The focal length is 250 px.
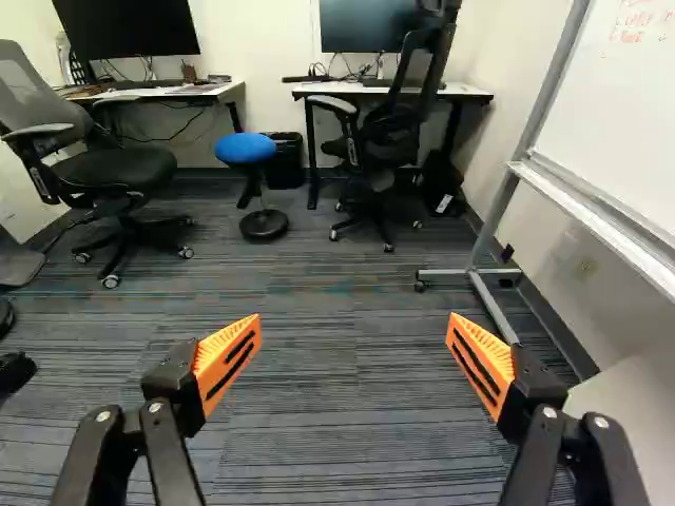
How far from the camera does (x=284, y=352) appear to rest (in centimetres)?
105.8

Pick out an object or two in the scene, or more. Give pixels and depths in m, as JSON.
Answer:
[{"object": "grey office chair", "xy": [117, 174], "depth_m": 1.101}, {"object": "blue stool", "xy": [245, 148], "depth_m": 1.267}, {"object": "black chair", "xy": [374, 138], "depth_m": 1.261}]

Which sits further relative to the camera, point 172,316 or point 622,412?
point 172,316

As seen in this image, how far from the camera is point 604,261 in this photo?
34.90 inches

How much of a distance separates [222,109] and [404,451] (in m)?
2.504

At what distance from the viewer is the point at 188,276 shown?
1.382 metres

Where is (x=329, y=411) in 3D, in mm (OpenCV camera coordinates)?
(-62, 526, 890)

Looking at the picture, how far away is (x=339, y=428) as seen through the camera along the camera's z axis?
2.794 feet

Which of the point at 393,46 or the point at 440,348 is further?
the point at 393,46

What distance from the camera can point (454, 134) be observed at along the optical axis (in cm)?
197.4

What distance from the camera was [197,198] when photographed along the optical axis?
6.680 feet

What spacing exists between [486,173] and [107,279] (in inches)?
89.85

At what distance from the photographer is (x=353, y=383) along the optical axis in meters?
0.966

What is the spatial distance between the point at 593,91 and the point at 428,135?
1.580 meters

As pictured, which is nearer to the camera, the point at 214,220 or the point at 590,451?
the point at 590,451

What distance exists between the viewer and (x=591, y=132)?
65.0 cm

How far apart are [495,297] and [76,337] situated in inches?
77.99

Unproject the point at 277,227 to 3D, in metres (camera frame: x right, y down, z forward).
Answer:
(-0.441, -0.239, 1.606)
